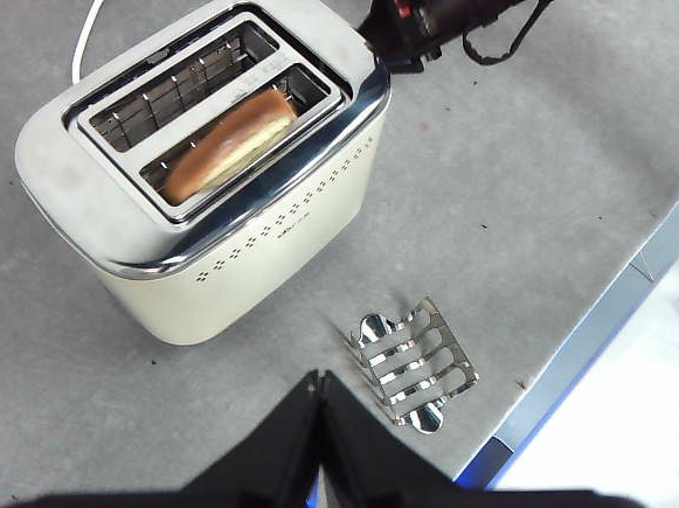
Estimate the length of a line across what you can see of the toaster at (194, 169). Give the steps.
True size ≈ 24.6 cm
Endpoints: (83, 258), (362, 38)
Apparent size = √((362 - 83)² + (258 - 38)²) = 355 px
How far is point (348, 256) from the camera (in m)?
0.522
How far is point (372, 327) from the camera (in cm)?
49.5
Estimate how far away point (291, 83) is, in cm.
39.2
